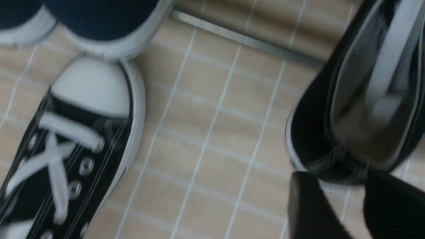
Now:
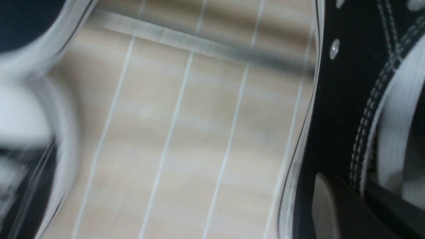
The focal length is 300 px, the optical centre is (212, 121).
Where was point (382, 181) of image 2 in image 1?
moved
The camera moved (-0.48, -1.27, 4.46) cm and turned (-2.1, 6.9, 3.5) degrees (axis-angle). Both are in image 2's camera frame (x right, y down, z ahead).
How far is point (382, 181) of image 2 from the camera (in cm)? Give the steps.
Match in image 1: it moved, so can't triangulate
Depth by eye ≈ 10.0 cm
